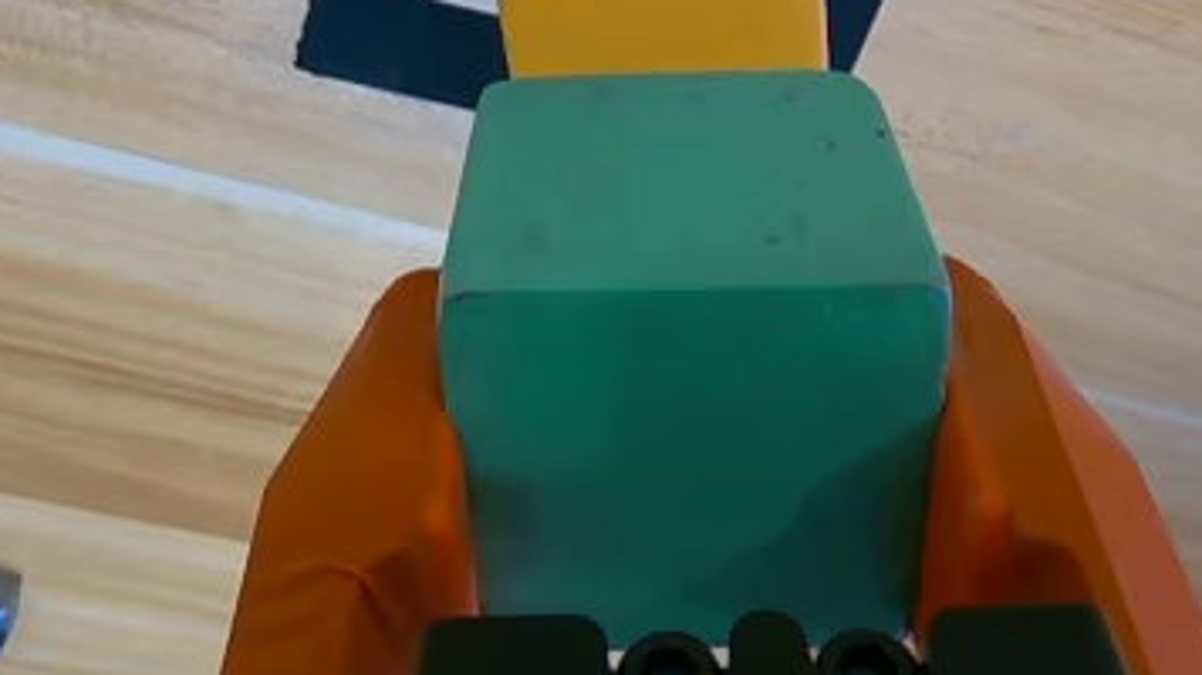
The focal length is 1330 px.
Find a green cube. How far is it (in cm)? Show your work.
Position in the image: (690, 281)
Edges: (444, 363), (947, 351)
Span in the image = √((947 - 444)² + (363 - 351)²) = 503 px
Actual span ≈ 4.2 cm
Distance = focal length × actual span / span in the image = 1330 × 4.2 / 503 = 11.1 cm
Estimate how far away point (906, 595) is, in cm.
12.4
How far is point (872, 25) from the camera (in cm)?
25.3
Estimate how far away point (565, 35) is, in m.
0.168
